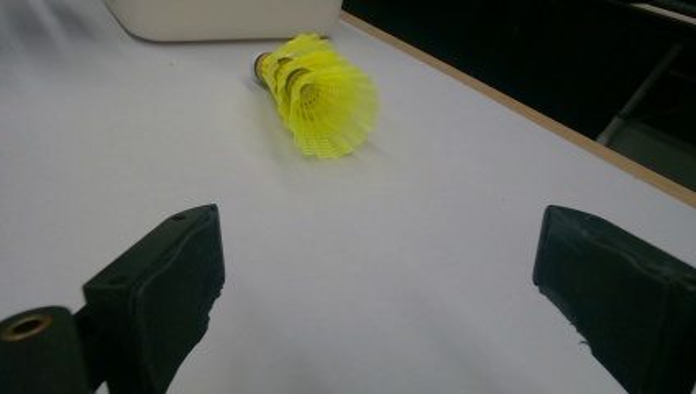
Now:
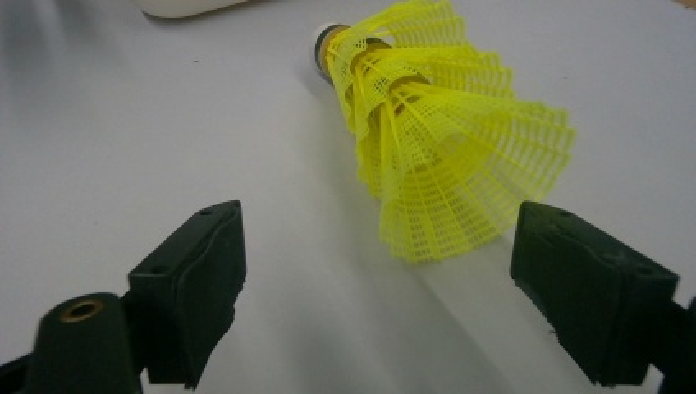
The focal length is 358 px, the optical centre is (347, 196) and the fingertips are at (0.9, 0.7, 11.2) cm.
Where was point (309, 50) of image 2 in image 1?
[251, 71]
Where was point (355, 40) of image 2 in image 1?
[275, 59]
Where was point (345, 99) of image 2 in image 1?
[275, 92]
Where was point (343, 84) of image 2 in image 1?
[273, 84]
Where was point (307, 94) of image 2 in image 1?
[250, 93]
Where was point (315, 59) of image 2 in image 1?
[255, 73]
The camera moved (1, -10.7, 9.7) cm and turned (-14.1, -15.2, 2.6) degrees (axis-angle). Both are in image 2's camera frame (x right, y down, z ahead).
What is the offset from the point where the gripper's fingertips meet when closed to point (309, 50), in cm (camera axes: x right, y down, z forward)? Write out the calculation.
Same point in image 1: (251, 71)
Lens distortion: small
With the camera's turn undone = (251, 71) rotated by (14.1, 15.2, -2.6) degrees = (335, -29)
Disparity in y = -29 - 50 = -79 px
Pixels from centre = -29 - 196 = -225 px
Depth = (focal length * move down - pixels from centre * move ahead) / disparity = (358 * (-10.7) - (-225) * 9.7) / (-79) = (-3830.6 - (-2182.5)) / (-79) = -1648.1 / (-79) = 20.9 cm
Right of the camera = (x - centre x) * depth / focal length = (309 - 347) * 20.9 / 358 = -2.2 cm
Down from the camera = (y - centre y) * depth / focal length = (50 - 196) * 20.9 / 358 = -8.5 cm
Offset = (right, down, depth) - fingertips = (-2.2, -8.5, 20.9) - (0.9, 0.7, 11.2) = (-3.1, -9.2, 9.7) cm
Between the fingers? no
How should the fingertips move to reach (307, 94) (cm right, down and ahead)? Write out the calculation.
Same point in image 1: (250, 93)
Lens distortion: small
With the camera's turn undone = (250, 93) rotated by (14.1, 15.2, -2.6) degrees = (336, -3)
Disparity in y = -3 - 94 = -97 px
Pixels from centre = -3 - 196 = -199 px
Depth = (focal length * move down - pixels from centre * move ahead) / disparity = (358 * (-10.7) - (-199) * 9.7) / (-97) = (-3830.6 - (-1930.3)) / (-97) = -1900.3 / (-97) = 19.6 cm
Right of the camera = (x - centre x) * depth / focal length = (307 - 347) * 19.6 / 358 = -2.2 cm
Down from the camera = (y - centre y) * depth / focal length = (94 - 196) * 19.6 / 358 = -5.6 cm
Offset = (right, down, depth) - fingertips = (-2.2, -5.6, 19.6) - (0.9, 0.7, 11.2) = (-3.1, -6.3, 8.4) cm
Between the fingers? no
